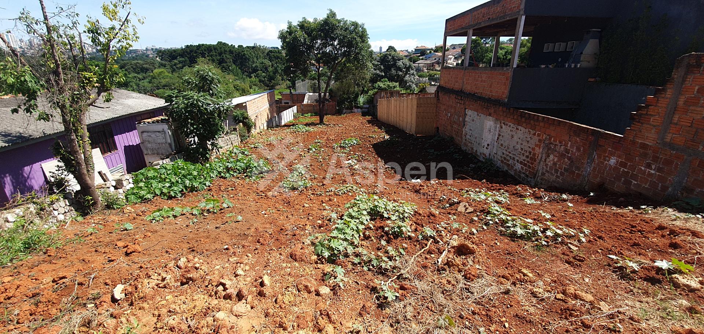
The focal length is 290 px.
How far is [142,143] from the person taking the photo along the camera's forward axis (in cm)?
1137

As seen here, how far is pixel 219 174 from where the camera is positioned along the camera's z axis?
9.24 meters

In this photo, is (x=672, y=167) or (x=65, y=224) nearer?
(x=672, y=167)

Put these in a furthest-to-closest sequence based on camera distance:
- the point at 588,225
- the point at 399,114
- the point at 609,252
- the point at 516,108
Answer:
the point at 399,114 → the point at 516,108 → the point at 588,225 → the point at 609,252

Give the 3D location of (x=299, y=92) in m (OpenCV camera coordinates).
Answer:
(-7.22, -10.21, 39.12)

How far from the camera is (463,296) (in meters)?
3.27

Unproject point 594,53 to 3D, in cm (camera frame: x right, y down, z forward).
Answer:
(709, -330, 834)

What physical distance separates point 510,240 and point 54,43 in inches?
377

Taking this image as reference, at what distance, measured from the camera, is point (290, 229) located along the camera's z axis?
16.0 feet

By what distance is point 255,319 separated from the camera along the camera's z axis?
9.66 ft

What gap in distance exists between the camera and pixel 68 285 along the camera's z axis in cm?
327

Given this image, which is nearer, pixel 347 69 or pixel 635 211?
pixel 635 211

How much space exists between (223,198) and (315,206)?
2473 mm

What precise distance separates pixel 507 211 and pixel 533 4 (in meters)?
6.50

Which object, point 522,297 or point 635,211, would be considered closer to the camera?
point 522,297

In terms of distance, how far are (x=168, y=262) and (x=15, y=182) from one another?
26.2ft

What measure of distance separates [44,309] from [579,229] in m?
6.77

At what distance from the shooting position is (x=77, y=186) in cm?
791

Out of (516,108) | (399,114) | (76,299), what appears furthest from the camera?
(399,114)

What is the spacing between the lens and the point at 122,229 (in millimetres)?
5156

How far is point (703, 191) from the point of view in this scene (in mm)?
4422

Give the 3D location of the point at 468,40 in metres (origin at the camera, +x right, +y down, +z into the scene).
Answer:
(4.68, -5.05, 11.46)

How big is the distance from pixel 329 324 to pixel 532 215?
4.00 m
